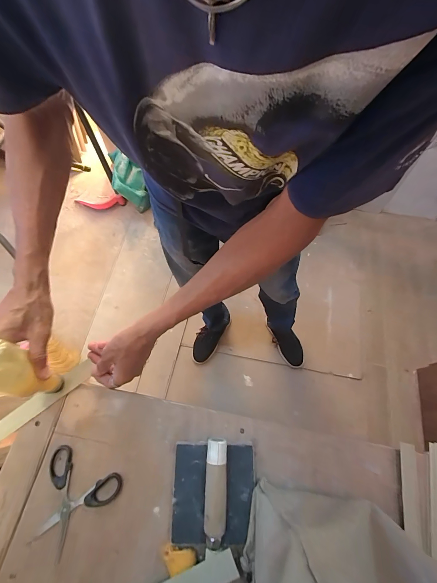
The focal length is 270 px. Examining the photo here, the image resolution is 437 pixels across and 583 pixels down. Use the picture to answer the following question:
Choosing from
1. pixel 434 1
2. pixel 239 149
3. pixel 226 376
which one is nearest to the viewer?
pixel 434 1

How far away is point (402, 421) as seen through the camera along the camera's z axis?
1331mm

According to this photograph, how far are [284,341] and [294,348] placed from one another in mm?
63

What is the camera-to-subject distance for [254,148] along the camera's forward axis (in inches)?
9.07

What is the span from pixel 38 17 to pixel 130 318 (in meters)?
1.242

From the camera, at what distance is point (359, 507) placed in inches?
14.24

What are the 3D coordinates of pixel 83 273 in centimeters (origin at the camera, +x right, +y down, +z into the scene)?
(-66.8, -8.7, 134.1)

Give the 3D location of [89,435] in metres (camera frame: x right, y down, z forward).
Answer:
(-0.199, 0.222, 0.419)

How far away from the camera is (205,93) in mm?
206

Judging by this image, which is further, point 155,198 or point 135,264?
point 135,264

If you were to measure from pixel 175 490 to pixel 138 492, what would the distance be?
5.9 cm

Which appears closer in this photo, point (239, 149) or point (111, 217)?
point (239, 149)

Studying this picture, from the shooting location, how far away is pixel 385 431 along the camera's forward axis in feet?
4.161

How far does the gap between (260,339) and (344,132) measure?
1.223 m

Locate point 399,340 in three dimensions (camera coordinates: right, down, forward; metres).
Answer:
(0.975, 0.262, 1.465)

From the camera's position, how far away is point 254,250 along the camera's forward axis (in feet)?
1.047

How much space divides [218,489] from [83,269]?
4.147 feet

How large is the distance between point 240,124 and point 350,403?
135.4cm

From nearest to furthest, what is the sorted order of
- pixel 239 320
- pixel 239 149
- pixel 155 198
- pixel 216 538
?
pixel 239 149, pixel 216 538, pixel 155 198, pixel 239 320

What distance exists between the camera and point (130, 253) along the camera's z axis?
154.1 cm

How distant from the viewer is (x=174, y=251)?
69.2cm

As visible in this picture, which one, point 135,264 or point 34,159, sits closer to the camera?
point 34,159

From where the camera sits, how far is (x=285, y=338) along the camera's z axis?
1272mm
